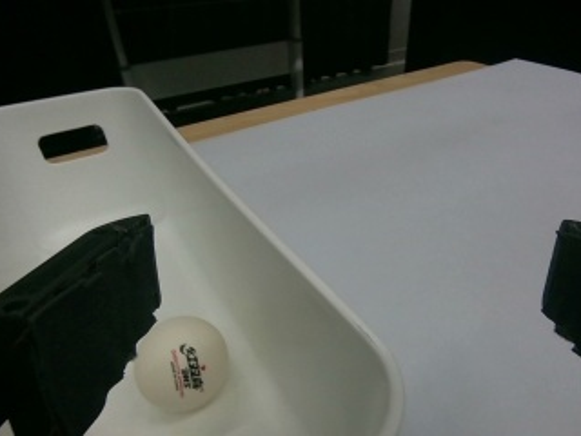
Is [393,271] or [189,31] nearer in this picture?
[393,271]

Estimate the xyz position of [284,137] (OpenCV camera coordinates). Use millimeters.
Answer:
(-6, -86, 422)

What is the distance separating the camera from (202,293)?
0.793ft

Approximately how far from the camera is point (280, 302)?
0.145 metres

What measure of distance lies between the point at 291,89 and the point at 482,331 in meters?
1.908

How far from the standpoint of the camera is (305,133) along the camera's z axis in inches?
16.84

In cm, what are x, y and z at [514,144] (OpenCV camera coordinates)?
(22.7, -7.4, 38.4)

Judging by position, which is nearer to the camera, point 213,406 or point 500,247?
point 213,406

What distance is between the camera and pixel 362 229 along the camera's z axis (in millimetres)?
286

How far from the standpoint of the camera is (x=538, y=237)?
26.9 centimetres

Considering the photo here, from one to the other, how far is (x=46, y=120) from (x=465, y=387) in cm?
29.1

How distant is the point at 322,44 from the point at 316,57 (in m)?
0.077

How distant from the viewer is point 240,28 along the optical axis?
1.790m

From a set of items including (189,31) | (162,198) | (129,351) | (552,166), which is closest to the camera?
(129,351)

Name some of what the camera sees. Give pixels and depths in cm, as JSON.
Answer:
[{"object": "white tray", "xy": [229, 246], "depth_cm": 18.2}, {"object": "white ball", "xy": [182, 360], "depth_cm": 16.7}]

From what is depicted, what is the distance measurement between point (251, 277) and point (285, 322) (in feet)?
0.094

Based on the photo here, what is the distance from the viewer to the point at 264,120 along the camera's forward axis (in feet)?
1.687

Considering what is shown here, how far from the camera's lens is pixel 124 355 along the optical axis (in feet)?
0.252
